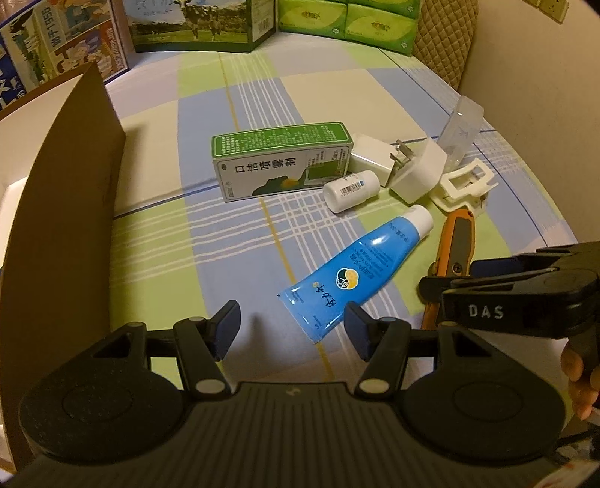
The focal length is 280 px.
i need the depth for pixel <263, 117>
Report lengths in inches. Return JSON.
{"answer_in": 12.1}
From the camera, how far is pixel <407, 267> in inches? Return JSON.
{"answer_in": 8.7}
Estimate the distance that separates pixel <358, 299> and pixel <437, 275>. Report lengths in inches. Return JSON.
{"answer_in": 2.7}
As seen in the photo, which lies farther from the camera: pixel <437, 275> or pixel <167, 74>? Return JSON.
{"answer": "pixel <167, 74>"}
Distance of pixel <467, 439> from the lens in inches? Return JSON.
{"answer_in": 1.4}
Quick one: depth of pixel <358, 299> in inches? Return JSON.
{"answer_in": 7.9}
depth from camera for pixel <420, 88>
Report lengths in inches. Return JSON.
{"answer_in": 14.4}
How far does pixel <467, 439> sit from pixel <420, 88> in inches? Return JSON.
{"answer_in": 18.2}
